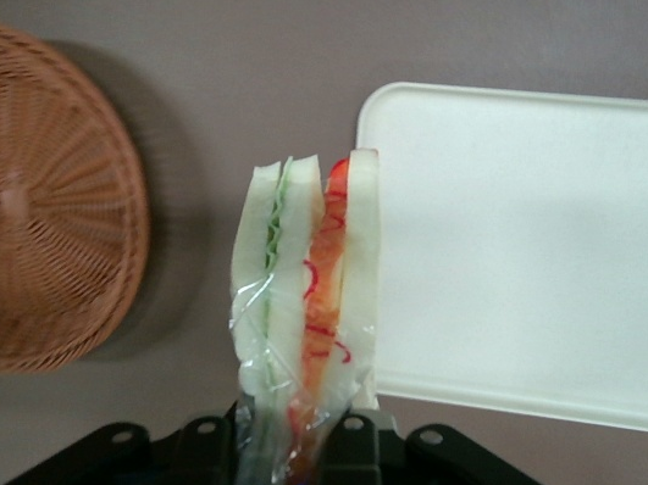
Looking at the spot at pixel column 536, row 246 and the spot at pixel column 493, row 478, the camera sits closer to the spot at pixel column 493, row 478.
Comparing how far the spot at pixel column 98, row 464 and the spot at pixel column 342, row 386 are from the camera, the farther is the spot at pixel column 342, row 386.
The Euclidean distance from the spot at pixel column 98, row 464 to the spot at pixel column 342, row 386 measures 5.8 cm.
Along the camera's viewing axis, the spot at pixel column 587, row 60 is 33.5 cm out.
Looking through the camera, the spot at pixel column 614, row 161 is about 34.7 cm away.
